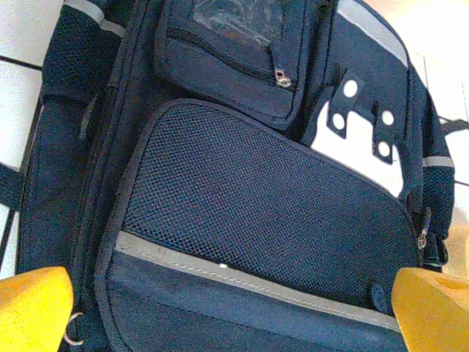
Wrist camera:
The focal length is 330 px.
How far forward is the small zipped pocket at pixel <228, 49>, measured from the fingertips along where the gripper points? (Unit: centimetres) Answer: 19.8 cm or so.
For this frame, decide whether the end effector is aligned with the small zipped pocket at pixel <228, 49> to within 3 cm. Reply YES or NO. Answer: NO
